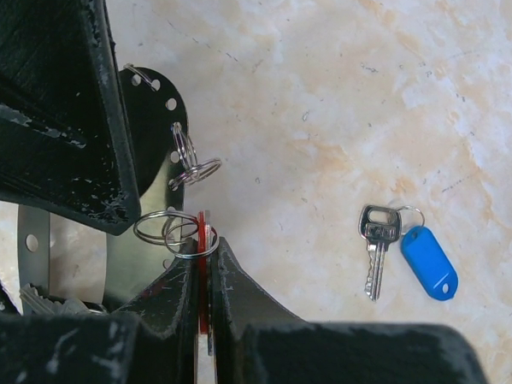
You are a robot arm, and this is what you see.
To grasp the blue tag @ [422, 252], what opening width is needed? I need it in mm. 21 millimetres, roughly.
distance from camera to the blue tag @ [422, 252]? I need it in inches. Maybe 8.2 inches.
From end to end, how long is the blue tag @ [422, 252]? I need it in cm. I'd say 4.7 centimetres.
